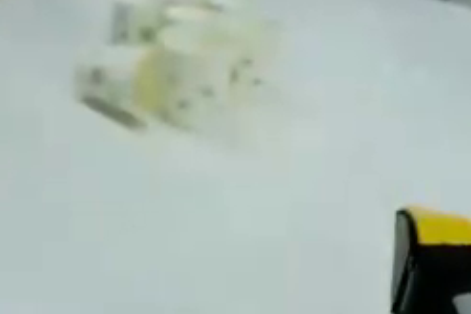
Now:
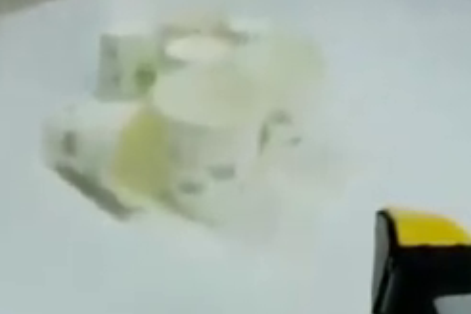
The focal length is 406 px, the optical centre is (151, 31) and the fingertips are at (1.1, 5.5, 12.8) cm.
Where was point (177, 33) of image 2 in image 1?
[173, 3]
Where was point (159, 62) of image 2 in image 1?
[160, 22]
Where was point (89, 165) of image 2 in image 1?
[111, 92]
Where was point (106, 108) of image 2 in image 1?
[123, 50]
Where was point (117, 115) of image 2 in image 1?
[135, 53]
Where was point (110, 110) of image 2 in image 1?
[126, 52]
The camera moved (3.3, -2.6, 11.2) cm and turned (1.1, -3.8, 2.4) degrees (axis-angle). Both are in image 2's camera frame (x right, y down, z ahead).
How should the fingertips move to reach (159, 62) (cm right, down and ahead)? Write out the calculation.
Same point in image 1: (160, 22)
Lens distortion: small
With the camera's turn undone = (160, 22) rotated by (-1.1, 3.8, -2.4) degrees = (187, 29)
Disparity in y = 29 - 62 = -33 px
Pixels from centre = 29 - 31 = -2 px
Depth = (focal length · move down - pixels from centre · move ahead) / disparity = (406 · (-2.6) - (-2) · 11.2) / (-33) = (-1055.6 - (-22.4)) / (-33) = -1033.2 / (-33) = 31.3 cm
Right of the camera = (x - centre x) · depth / focal length = (159 - 151) · 31.3 / 406 = 0.6 cm
Down from the camera = (y - centre y) · depth / focal length = (62 - 31) · 31.3 / 406 = 2.4 cm
From the fingertips = (right, down, depth) - fingertips = (0.6, 2.4, 31.3) - (1.1, 5.5, 12.8) = (-0.5, -3.1, 18.5) cm
Between the fingers? no
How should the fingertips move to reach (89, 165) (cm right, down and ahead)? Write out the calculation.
Same point in image 1: (111, 92)
Lens distortion: too large to triangulate
Depth ≈ 25.3 cm
Right of the camera ≈ -4.1 cm
Down from the camera ≈ 8.8 cm
From the fingertips = (right, down, depth) - fingertips = (-4.1, 8.8, 25.3) - (1.1, 5.5, 12.8) = (-5.2, 3.3, 12.5) cm
Between the fingers? no
